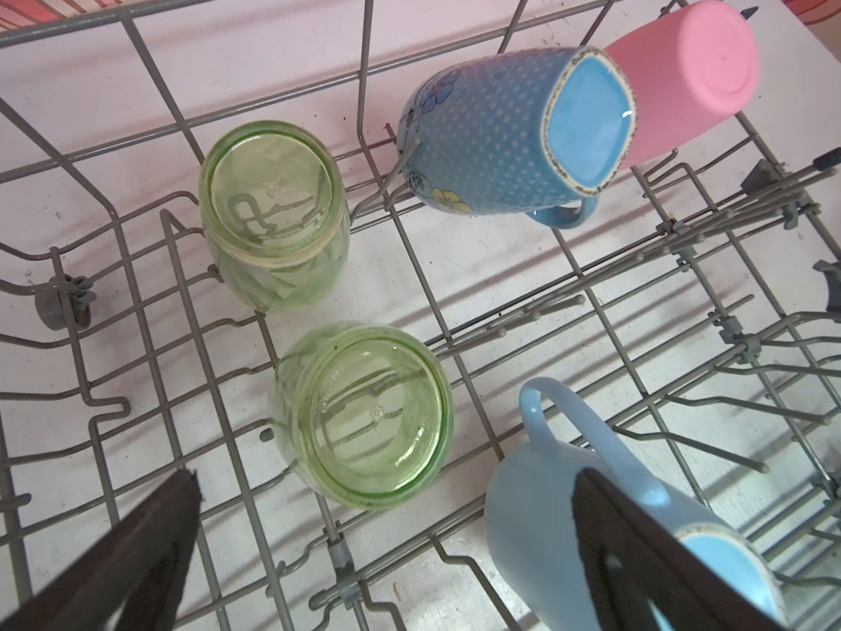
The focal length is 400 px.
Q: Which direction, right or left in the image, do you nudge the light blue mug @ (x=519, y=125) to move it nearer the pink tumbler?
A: right
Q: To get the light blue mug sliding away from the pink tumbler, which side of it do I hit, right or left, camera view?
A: right
